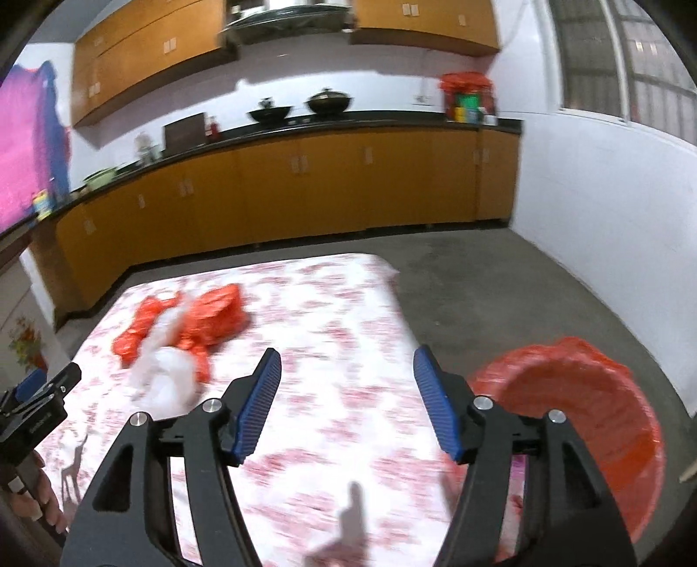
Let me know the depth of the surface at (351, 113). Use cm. Looks like 174.5 centimetres.
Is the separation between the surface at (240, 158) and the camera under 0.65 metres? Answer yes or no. no
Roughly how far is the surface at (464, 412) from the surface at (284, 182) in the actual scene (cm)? About 161.9 centimetres.
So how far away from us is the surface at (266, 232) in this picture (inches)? The surface at (266, 232) sits about 65.2 inches away.
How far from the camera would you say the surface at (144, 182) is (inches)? 52.3 inches or so.
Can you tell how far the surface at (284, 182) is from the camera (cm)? Somewhere near 149.6 centimetres.
